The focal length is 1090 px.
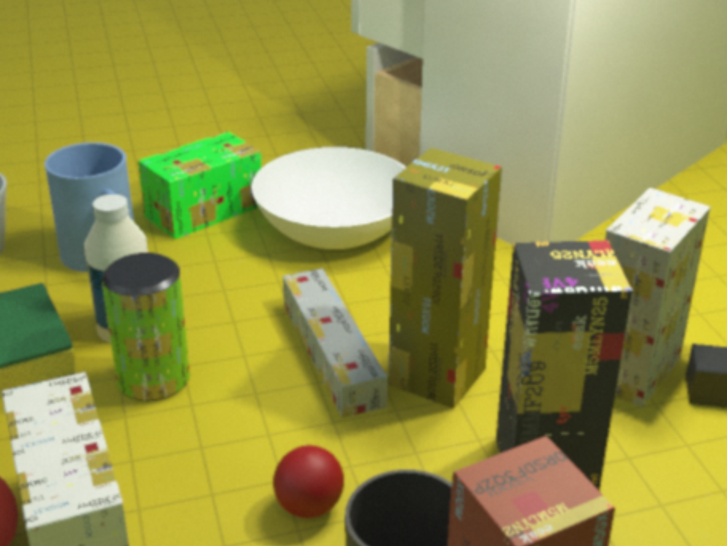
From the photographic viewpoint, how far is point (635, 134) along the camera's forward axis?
1.241m

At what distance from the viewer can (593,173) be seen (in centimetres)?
120.3

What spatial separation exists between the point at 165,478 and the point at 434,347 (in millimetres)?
253

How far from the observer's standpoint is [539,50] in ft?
3.570

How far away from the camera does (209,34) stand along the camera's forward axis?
1761mm

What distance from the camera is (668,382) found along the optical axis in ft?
3.342

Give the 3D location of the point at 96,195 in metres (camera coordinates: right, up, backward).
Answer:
(-0.272, 0.079, -1.127)

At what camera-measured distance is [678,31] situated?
122.0 centimetres

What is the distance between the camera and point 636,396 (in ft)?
3.233

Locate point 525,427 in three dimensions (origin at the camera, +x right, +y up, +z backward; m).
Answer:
(0.128, -0.121, -0.853)

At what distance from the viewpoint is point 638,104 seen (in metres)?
1.217

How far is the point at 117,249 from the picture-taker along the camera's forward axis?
1015 mm

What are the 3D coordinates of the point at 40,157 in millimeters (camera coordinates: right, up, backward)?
(-406, 146, -1395)
